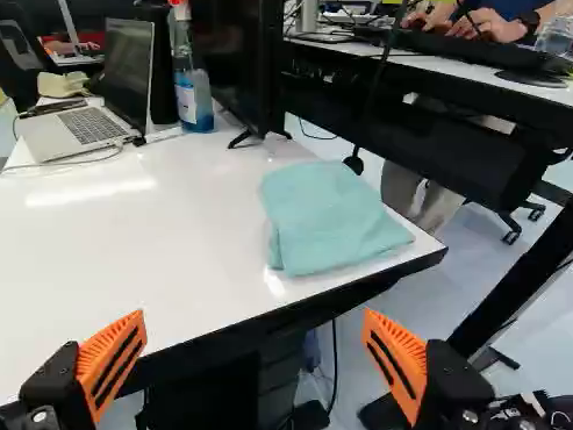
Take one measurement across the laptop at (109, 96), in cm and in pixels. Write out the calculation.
Real span ≈ 30.5 cm
Endpoints: (55, 160), (153, 45)
Span in the image = √((153 - 55)² + (160 - 45)²) = 151 px
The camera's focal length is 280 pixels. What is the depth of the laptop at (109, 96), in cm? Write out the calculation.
Depth = focal length × real span / span in the image = 280 × 30.5 / 151 = 56.6 cm
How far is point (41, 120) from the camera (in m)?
0.71
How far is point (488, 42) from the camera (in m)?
0.41
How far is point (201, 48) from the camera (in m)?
0.67
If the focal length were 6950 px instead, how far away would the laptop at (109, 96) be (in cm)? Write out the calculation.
Depth = focal length × real span / span in the image = 6950 × 30.5 / 151 = 1403.8 cm
